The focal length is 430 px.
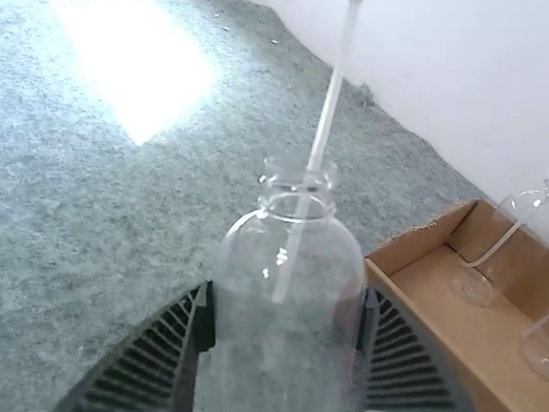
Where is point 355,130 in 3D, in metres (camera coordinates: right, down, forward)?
(0.081, -0.076, 0.430)

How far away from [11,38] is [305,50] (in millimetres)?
313

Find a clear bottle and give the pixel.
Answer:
[286, 295]

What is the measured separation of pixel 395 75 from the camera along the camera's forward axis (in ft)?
1.593

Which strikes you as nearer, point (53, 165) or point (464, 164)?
point (53, 165)

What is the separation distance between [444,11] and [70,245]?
0.401 metres

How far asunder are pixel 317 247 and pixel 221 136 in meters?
0.253

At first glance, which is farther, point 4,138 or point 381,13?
point 381,13

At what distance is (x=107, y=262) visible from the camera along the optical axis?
244mm

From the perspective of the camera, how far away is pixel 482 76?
41.6cm

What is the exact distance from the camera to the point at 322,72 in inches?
19.65

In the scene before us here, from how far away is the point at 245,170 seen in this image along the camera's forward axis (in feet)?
1.096

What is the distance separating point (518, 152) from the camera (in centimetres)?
40.9

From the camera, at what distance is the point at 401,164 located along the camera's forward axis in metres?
0.412

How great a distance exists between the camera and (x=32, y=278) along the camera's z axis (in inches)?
8.85

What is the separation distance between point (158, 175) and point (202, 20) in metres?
0.267

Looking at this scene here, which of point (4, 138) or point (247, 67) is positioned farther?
point (247, 67)

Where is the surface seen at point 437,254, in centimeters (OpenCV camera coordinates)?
(12.6, 3.7, 33.3)
